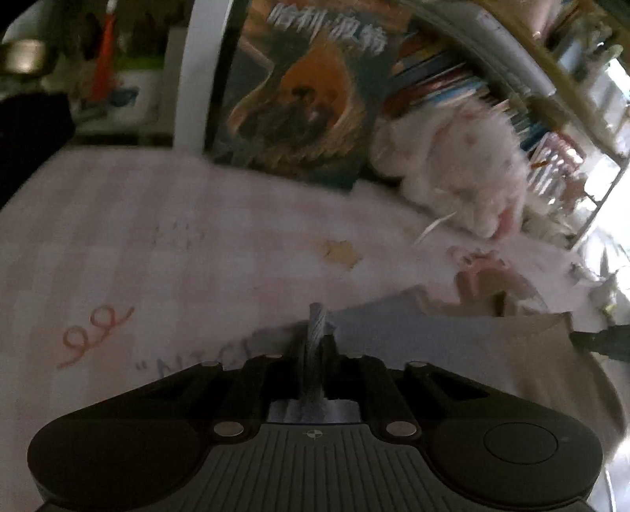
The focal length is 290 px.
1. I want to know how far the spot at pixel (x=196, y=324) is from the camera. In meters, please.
~0.16 metres
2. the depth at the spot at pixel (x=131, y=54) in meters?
~0.27 metres
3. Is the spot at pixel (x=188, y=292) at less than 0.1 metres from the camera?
No
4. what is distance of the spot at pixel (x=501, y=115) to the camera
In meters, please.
~0.28 metres
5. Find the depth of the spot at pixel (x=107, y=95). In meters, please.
~0.26 metres
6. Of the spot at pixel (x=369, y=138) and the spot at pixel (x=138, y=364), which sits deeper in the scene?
The spot at pixel (x=369, y=138)
